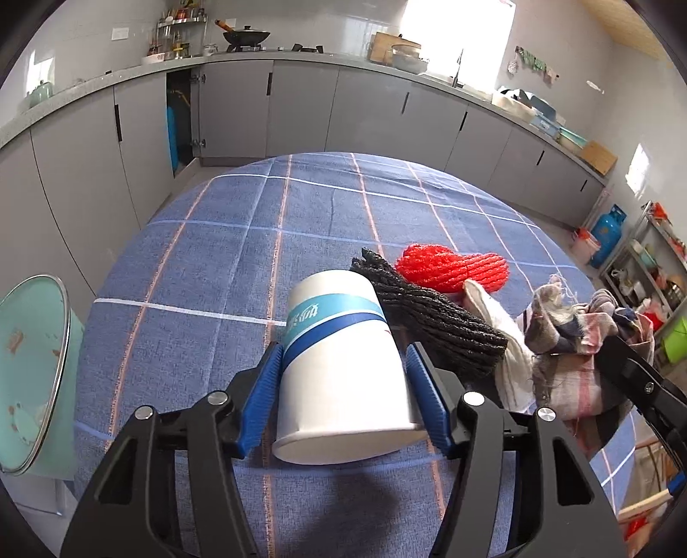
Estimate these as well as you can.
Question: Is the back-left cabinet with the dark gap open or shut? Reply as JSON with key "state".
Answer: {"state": "open"}

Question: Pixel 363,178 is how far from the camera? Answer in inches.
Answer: 12.7 in

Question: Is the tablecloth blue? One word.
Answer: Yes

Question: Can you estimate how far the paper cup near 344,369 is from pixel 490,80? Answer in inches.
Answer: 102.6 in

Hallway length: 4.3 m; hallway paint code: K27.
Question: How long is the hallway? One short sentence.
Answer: The hallway is 4.3 m long.

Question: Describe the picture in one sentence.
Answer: A gripper's two jaws are either side of a paper cup on a cloth-covered table, with bundled cords and cloths nearby and kitchen cabinets behind.

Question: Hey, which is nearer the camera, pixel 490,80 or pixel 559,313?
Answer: Pixel 559,313

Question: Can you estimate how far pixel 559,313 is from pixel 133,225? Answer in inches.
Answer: 49.4 in

